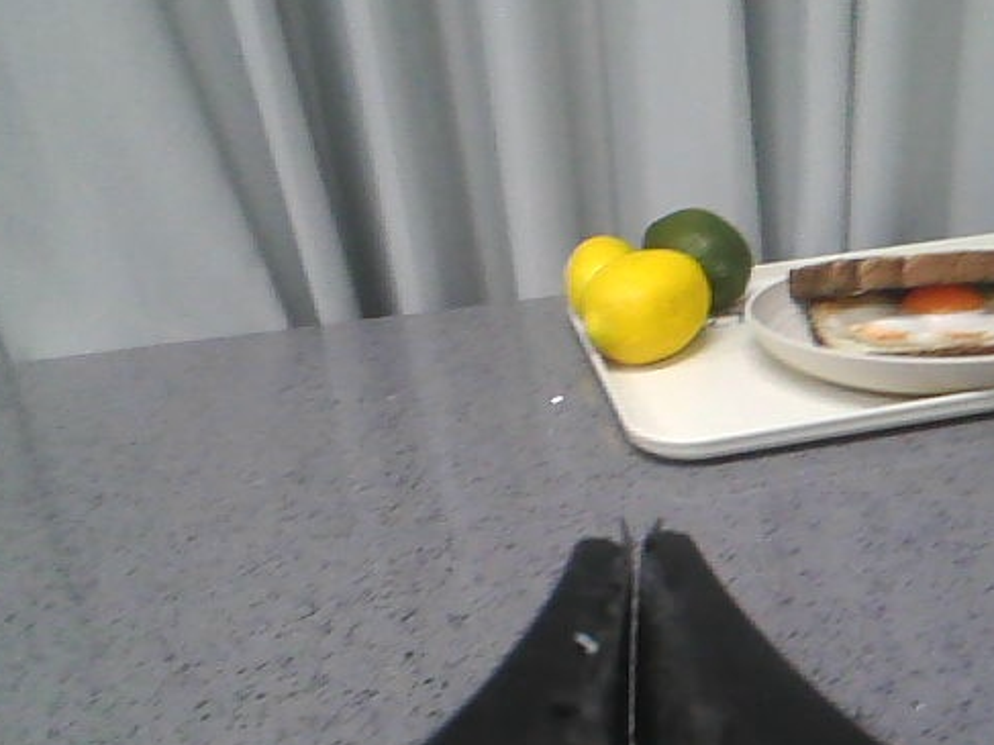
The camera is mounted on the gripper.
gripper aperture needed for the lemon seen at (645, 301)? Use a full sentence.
The true width of the lemon seen at (645, 301) is 74 mm.
